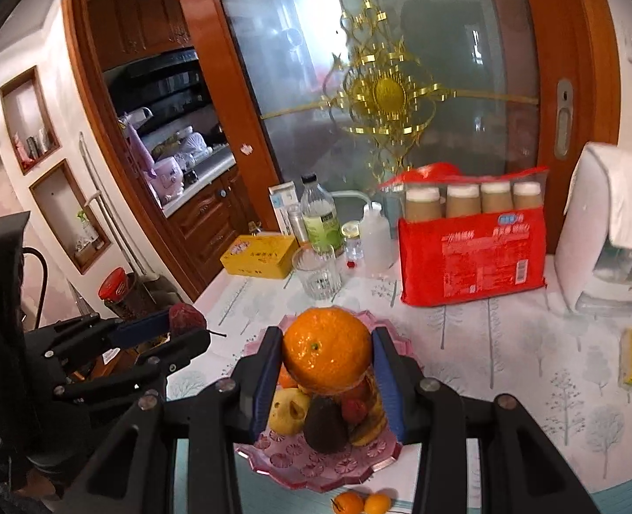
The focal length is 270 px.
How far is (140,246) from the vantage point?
4.249 feet

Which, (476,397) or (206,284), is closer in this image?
(476,397)

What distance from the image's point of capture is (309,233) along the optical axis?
0.585 metres

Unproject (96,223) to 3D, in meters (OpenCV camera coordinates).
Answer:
(-1.299, -0.204, 1.184)

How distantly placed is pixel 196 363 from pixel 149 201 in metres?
0.927

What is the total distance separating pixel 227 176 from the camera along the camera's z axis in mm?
1593

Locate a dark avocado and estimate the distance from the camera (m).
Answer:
(326, 425), 0.275 m

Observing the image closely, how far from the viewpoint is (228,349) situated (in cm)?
48.8

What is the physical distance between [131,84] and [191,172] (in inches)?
32.39

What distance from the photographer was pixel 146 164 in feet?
3.441

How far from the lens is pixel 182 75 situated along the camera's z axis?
157.6 cm

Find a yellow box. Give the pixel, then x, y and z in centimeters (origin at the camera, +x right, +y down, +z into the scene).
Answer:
(260,256), at (-12.9, -0.1, 61.1)

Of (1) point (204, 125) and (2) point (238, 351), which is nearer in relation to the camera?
(2) point (238, 351)

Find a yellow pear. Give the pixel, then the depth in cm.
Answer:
[287, 411], 30.5 cm

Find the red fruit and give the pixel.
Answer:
[186,316]

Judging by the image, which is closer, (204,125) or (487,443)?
(487,443)

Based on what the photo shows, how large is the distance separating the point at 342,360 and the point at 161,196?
1468 millimetres

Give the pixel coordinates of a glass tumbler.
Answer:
(318, 274)

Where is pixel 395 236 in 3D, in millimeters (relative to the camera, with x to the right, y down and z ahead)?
(180, -48, 587)

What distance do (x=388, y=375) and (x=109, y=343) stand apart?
0.566 feet

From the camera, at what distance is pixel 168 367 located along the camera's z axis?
126 mm

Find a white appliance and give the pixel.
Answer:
(615,233)

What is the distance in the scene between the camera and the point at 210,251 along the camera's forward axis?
1.525 meters
